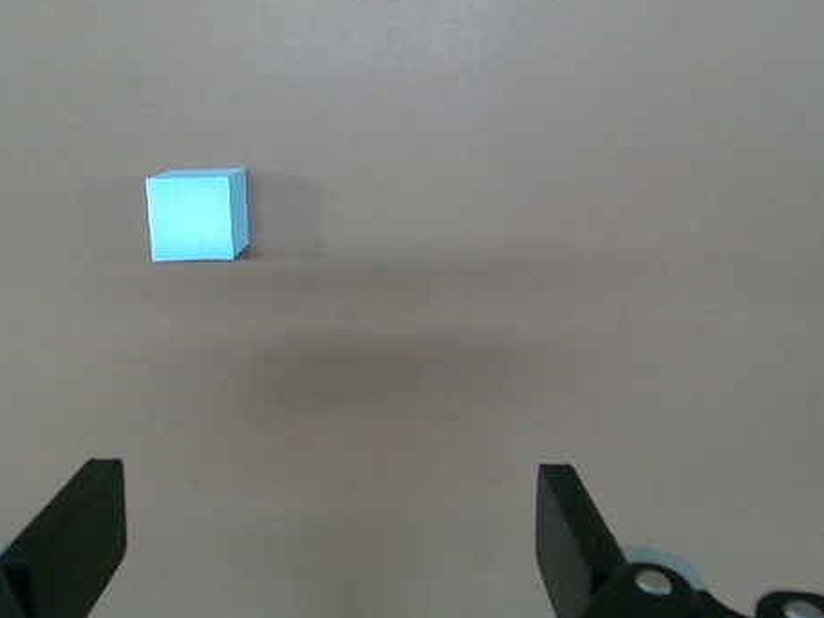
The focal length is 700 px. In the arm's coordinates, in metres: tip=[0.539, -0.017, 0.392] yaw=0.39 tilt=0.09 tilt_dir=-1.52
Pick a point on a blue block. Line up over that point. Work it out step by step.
Blue block: at (197, 208)
Spot straight below the gripper: (380, 203)
Gap right in the image ≈ -0.128 m
Gap up in the image ≈ 0.008 m
Image right, in the arm's axes = (cos(yaw), sin(yaw)) = (cos(0.39), sin(0.39)) = (0.925, 0.380)
Image up, in the arm's axes = (-sin(yaw), cos(yaw)) = (-0.380, 0.925)
Move = gap right × image right + gap up × image up = -0.128 × (0.925, 0.380) + 0.008 × (-0.380, 0.925) = (-0.121, -0.041) m
Target = tip + move = (0.539, -0.017) + (-0.121, -0.041) = (0.418, -0.058) m
Length of the move = √((-0.121)² + (-0.041)²) = 0.128 m
Already lined up (within 0.02 m)? 0.128 ≥ 0.02, so no
